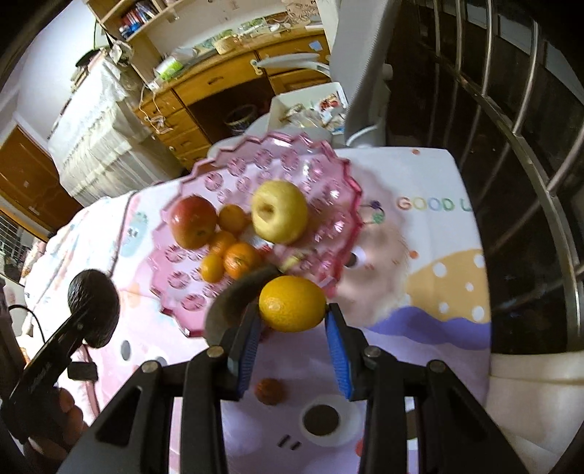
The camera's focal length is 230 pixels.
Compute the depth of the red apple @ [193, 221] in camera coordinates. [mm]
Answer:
246
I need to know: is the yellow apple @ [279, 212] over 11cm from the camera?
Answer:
yep
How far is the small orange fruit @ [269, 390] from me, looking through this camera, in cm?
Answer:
19.7
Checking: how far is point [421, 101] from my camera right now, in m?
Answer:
0.500
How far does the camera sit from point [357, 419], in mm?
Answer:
176
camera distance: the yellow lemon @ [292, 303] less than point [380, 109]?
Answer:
yep
